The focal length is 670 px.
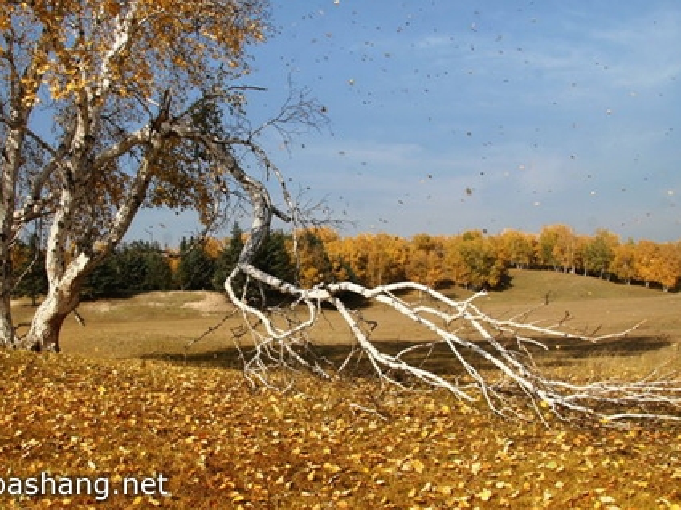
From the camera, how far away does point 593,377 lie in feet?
53.1

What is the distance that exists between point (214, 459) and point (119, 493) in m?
1.37

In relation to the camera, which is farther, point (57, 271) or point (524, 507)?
point (57, 271)

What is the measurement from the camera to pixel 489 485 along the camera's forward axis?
7.47m

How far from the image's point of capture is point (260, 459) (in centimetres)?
798

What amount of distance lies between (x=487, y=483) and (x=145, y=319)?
50.8 meters

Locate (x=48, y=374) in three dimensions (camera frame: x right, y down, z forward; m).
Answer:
(-5.30, 2.18, 11.84)

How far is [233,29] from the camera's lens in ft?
50.3

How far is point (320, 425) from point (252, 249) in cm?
499

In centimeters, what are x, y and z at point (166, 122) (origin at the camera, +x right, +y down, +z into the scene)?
(-396, -301, 1497)

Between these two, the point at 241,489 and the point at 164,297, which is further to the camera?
the point at 164,297

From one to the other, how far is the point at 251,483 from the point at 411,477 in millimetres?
1851

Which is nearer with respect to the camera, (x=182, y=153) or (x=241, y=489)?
(x=241, y=489)

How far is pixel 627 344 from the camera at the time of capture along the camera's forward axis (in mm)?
27820

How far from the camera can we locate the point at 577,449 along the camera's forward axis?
886 centimetres

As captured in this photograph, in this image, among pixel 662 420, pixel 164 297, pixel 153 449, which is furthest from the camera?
pixel 164 297

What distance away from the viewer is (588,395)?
896 centimetres

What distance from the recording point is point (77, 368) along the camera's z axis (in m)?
12.7

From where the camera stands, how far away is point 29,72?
13750mm

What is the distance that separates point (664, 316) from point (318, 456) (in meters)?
36.7

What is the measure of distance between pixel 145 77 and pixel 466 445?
10.0 m

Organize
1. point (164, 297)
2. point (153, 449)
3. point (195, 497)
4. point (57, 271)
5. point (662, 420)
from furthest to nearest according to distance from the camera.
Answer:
point (164, 297)
point (57, 271)
point (662, 420)
point (153, 449)
point (195, 497)

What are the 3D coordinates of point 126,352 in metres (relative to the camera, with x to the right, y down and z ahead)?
(-7.40, 3.35, 22.61)
